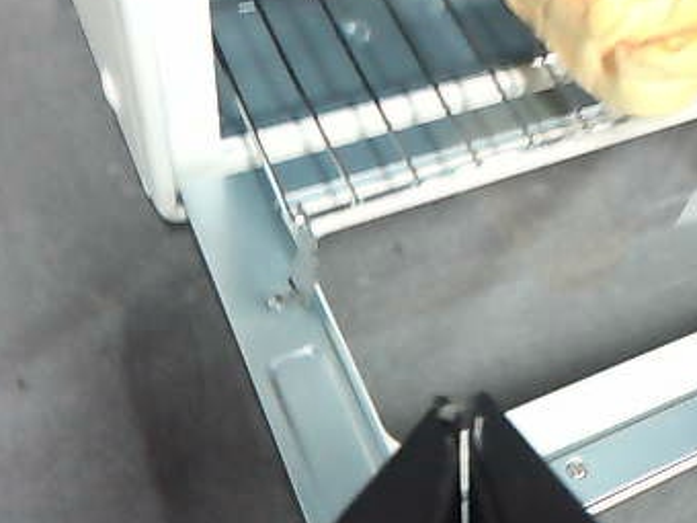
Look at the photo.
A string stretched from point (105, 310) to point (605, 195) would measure 21.6 centimeters.
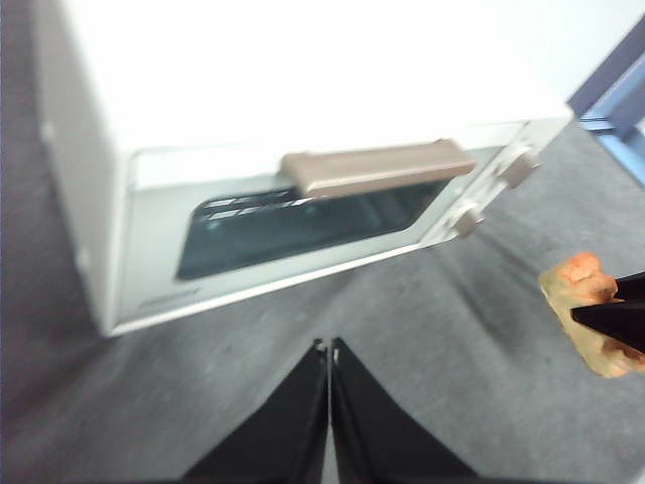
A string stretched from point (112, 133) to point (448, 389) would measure 35.7 centimeters.
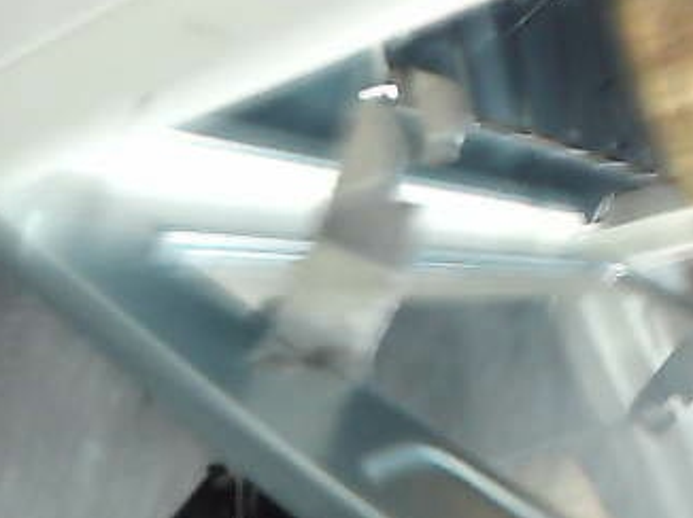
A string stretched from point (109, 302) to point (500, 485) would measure 6.0 centimeters.
